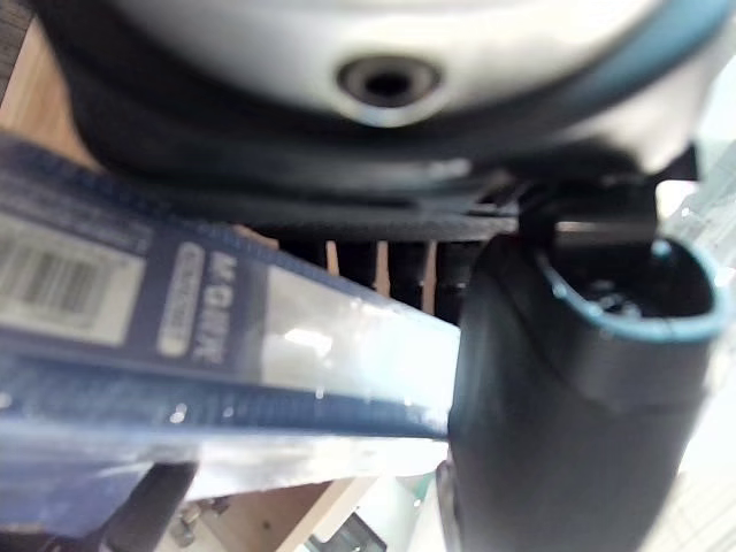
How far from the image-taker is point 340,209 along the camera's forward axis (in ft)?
0.20

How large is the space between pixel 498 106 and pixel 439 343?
6.5 centimetres

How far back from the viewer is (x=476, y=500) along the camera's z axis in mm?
73

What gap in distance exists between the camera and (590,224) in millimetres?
48

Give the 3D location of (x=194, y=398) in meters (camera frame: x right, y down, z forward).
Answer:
(-0.033, 0.018, 0.061)

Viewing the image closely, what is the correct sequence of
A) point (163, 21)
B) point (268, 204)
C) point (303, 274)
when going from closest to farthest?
1. point (163, 21)
2. point (268, 204)
3. point (303, 274)

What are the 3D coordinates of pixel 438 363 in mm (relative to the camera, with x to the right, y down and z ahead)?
(16, 19, 97)

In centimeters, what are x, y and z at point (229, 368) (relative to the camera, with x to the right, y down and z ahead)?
(-3.0, 1.4, 6.6)

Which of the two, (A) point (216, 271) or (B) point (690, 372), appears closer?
(B) point (690, 372)

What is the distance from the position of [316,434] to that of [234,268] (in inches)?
1.55

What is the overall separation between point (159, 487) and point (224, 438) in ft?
0.14

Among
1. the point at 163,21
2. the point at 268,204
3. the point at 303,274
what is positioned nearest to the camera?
the point at 163,21

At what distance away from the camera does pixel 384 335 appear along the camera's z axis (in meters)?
0.09

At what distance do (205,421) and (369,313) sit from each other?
0.04 m

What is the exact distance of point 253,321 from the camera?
73 millimetres

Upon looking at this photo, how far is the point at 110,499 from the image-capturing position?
0.433ft

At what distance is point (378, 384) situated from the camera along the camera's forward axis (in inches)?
3.37

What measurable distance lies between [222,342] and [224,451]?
2.4cm

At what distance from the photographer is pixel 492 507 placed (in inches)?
2.74

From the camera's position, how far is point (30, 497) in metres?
0.11

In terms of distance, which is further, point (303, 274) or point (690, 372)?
point (303, 274)

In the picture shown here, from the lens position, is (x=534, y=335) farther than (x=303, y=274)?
No
